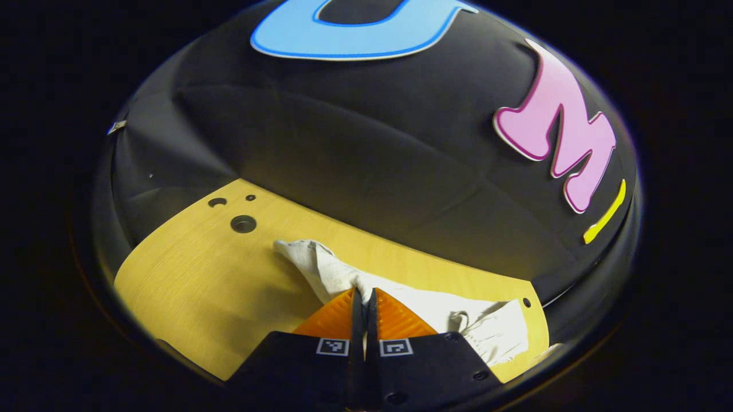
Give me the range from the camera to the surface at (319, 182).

31.3cm.

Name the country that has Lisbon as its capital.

Portugal

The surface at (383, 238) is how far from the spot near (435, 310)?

21.4cm.

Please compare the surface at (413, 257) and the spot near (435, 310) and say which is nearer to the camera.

The spot near (435, 310).

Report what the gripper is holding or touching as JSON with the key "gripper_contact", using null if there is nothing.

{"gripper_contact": "white cloth"}

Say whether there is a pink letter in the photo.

Yes, there is.

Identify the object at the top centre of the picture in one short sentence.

It is a light blue, curved letter-shaped cutout, partly cut off by the edge of the view.

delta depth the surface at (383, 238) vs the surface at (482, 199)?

15.7cm.

